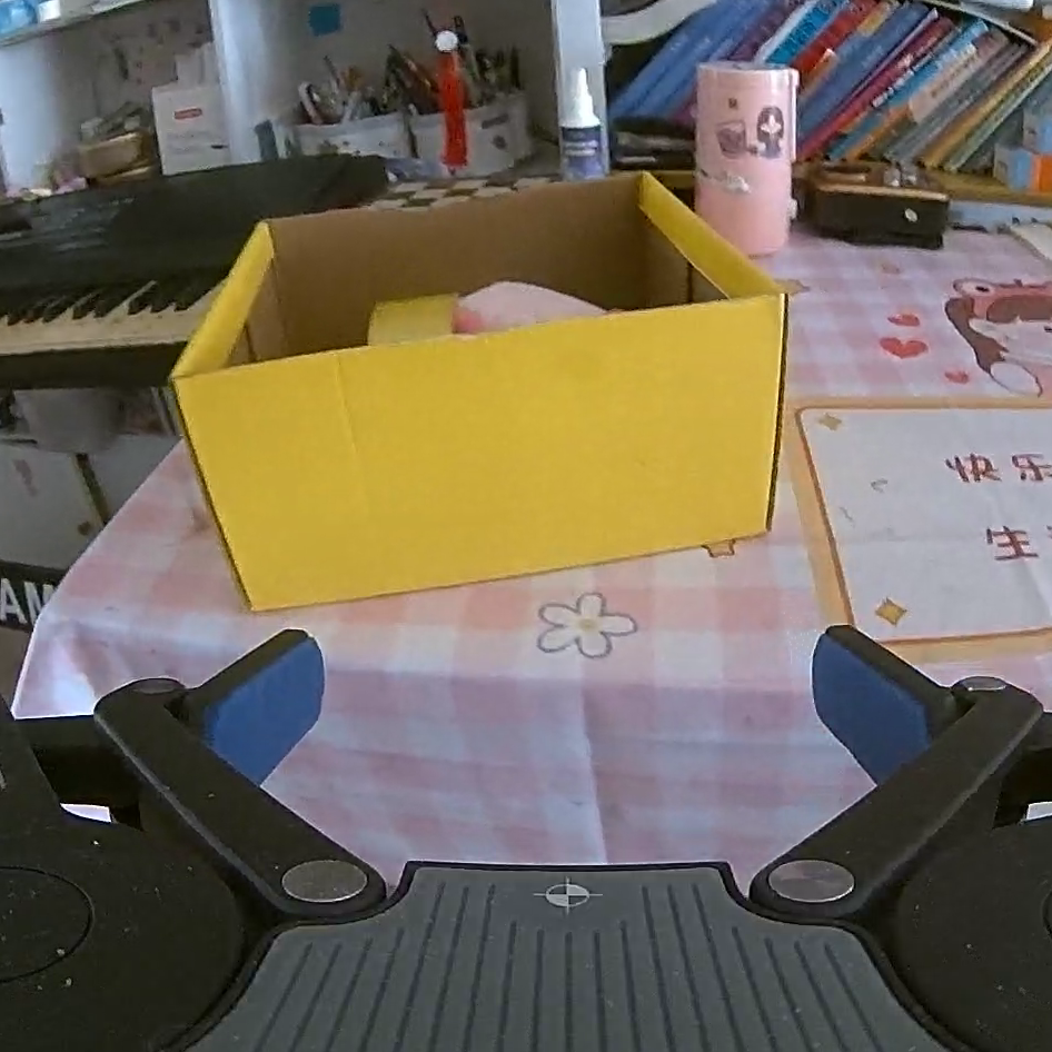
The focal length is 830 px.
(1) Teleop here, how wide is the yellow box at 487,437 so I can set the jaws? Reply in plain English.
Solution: The breadth of the yellow box at 487,437 is about 9.3 inches.
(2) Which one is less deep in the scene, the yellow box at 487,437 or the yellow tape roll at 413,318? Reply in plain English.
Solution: Comparing the yellow box at 487,437 with the yellow tape roll at 413,318, the nearer to the camera is the yellow box.
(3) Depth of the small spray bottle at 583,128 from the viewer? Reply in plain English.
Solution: The camera sees the small spray bottle at 583,128 at a depth of 25.3 inches.
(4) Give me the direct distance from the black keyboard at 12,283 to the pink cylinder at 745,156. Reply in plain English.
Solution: From the black keyboard at 12,283 to the pink cylinder at 745,156 it is 29.3 inches.
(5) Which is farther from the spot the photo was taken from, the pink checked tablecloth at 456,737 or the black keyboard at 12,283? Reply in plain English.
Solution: Comparing how far the pink checked tablecloth at 456,737 and the black keyboard at 12,283 are from the camera, the farther is the black keyboard.
